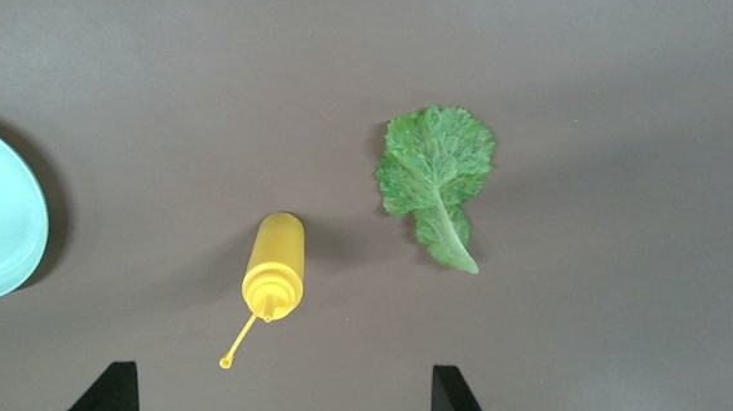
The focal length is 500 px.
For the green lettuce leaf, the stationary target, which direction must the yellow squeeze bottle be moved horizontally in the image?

right

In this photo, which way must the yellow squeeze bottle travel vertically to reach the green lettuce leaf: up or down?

up

